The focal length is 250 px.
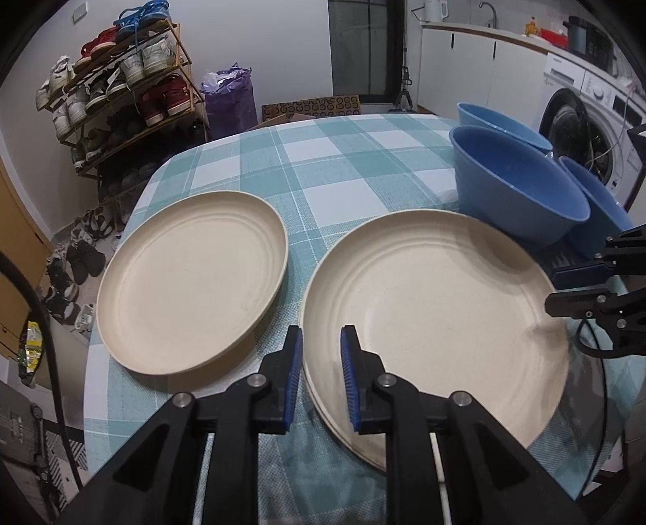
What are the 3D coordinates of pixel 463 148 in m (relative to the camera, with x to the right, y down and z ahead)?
(0.153, -0.128, 0.211)

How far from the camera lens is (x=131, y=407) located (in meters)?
0.128

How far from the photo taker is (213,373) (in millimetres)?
152

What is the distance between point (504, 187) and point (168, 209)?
32.0 cm

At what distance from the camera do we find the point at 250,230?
228 mm

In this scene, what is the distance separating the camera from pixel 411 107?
5.459 feet

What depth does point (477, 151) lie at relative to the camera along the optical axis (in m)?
0.223

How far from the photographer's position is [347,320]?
6.30 inches

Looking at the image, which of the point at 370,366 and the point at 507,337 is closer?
the point at 370,366

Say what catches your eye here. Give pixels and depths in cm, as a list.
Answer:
- table [323, 162]: 32.1 cm

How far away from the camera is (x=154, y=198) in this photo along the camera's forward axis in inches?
12.08

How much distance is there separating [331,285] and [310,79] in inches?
47.61

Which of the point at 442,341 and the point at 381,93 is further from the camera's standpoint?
the point at 381,93

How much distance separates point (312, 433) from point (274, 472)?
3.6 cm

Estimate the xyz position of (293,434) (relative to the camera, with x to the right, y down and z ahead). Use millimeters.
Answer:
(-17, 101, 126)

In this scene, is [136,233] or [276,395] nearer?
[276,395]

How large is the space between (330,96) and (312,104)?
12.6cm

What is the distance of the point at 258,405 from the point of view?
0.068m
